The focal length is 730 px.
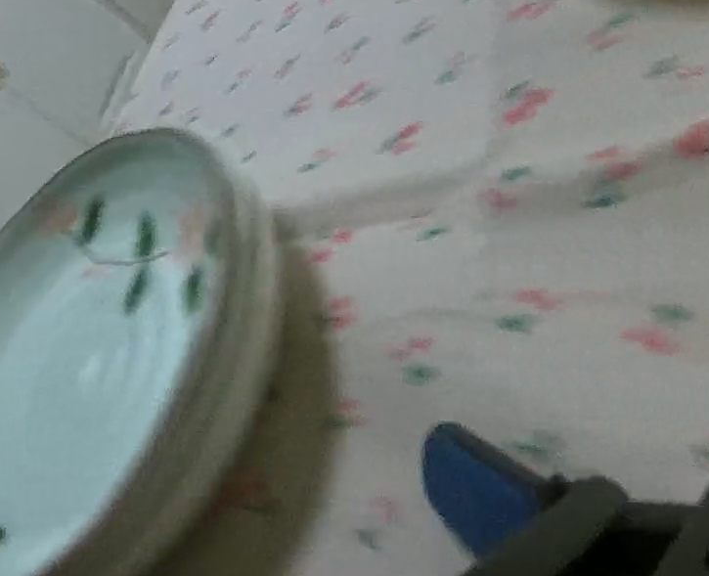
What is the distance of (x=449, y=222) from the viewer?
0.192 metres

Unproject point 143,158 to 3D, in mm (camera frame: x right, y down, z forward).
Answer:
(-71, -44, 238)

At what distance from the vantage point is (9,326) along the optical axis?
0.828 feet

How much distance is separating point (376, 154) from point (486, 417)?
0.102 meters

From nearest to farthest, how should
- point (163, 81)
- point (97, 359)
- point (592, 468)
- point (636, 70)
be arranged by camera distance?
point (592, 468), point (636, 70), point (97, 359), point (163, 81)

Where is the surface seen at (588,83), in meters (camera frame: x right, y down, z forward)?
(0.065, -0.054, 0.186)

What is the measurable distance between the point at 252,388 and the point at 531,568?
0.108m

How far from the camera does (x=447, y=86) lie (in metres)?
0.223

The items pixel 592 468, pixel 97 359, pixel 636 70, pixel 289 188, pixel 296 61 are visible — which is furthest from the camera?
pixel 296 61

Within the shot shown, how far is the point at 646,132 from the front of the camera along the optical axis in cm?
16.6

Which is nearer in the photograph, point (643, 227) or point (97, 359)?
point (643, 227)

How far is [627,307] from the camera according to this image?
148 mm

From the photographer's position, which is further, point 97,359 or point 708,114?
point 97,359

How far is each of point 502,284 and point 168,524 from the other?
96 mm

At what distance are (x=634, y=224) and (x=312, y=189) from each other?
112 millimetres

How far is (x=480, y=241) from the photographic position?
0.598 feet

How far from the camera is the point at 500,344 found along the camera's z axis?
6.41 inches

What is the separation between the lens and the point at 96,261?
0.248 meters

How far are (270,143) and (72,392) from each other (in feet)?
0.383

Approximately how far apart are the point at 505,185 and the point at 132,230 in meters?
0.127

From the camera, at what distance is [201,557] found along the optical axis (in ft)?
0.585

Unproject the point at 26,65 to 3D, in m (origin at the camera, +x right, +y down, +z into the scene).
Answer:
(-0.667, -0.468, 1.360)

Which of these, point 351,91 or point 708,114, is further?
point 351,91
